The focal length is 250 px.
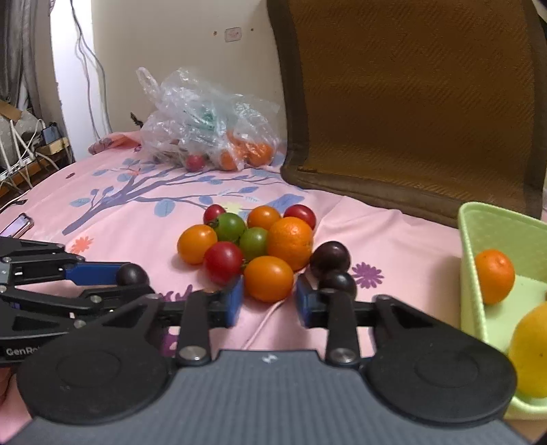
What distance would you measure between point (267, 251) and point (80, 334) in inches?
5.67

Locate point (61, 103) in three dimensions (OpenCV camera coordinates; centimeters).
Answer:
(-63.7, -35.7, 53.9)

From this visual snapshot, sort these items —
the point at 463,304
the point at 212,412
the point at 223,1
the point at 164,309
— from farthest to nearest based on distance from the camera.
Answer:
1. the point at 223,1
2. the point at 463,304
3. the point at 164,309
4. the point at 212,412

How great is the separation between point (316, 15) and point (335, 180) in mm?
230

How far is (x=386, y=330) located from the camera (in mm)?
66

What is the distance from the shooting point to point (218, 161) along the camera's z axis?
37.7cm

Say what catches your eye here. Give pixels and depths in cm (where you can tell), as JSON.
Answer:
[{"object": "phone", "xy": [19, 224]}, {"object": "yellow fruit", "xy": [530, 353]}, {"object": "mandarin", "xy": [291, 241], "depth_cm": 17.4}, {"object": "green bin", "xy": [479, 240], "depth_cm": 16.0}, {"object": "orange tomato", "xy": [268, 277], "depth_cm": 15.2}]

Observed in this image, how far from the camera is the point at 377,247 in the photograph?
202 mm

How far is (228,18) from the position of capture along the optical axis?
328 mm

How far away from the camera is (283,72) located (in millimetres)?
334

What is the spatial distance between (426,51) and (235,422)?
34.9cm

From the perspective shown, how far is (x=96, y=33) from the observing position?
50.6 cm

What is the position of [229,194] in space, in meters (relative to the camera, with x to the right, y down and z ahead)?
(-0.045, -0.030, 0.308)

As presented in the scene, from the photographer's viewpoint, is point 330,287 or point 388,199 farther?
point 388,199

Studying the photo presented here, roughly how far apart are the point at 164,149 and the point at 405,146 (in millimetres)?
367

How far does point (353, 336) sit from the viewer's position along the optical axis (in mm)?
63

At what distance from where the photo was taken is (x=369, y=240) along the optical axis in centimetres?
21.1

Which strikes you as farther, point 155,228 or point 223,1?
point 223,1
